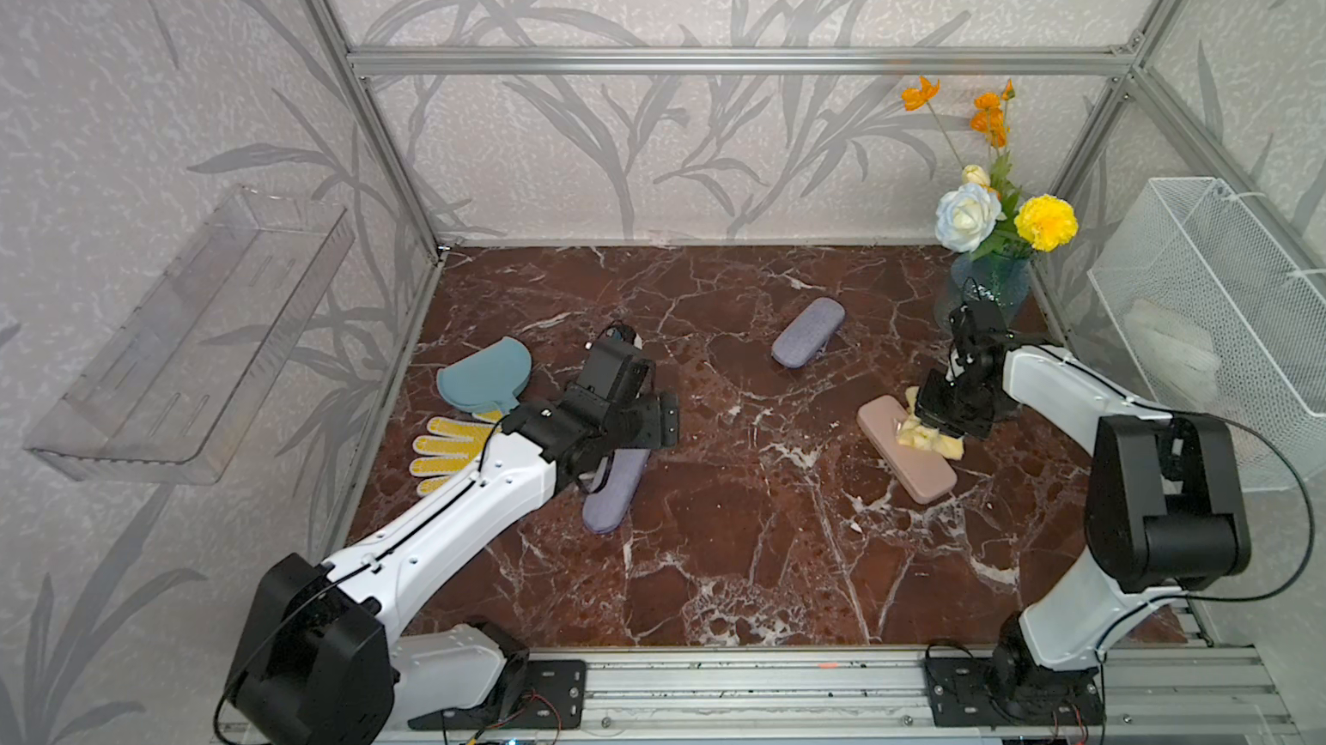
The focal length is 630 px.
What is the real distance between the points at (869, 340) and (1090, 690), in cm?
54.9
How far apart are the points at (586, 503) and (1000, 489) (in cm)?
59.8
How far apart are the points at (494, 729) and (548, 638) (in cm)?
10.8
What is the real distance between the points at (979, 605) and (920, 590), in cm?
7.5
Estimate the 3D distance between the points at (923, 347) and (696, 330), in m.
0.391
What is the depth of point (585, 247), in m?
1.240
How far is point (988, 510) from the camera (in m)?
0.900
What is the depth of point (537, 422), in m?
0.585
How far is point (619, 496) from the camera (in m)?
0.877
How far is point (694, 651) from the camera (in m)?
0.798
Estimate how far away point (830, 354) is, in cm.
107.7
